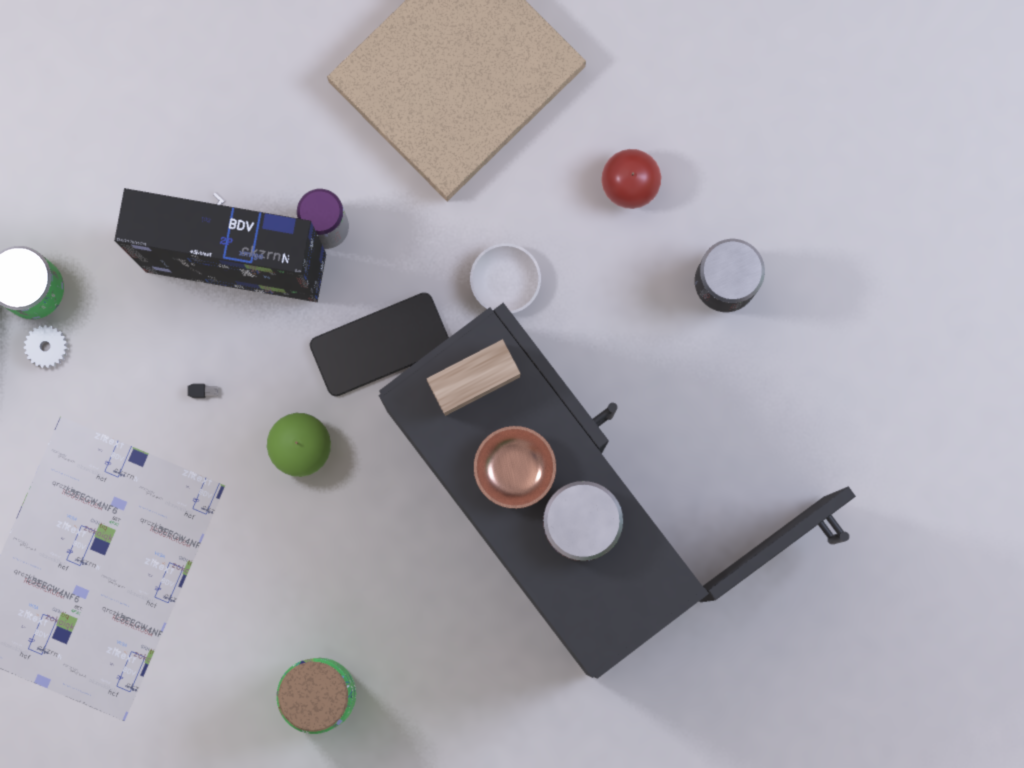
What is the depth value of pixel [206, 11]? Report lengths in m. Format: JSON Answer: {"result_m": 3.55}
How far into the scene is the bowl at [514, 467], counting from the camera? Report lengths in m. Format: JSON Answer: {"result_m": 3.24}
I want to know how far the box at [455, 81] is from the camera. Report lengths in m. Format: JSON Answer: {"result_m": 3.50}
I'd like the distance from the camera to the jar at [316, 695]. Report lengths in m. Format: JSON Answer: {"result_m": 3.35}
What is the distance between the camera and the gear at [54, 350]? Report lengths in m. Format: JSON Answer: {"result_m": 3.50}
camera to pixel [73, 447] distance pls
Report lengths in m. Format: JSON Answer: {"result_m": 3.51}
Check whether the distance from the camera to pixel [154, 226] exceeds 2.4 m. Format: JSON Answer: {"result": true}
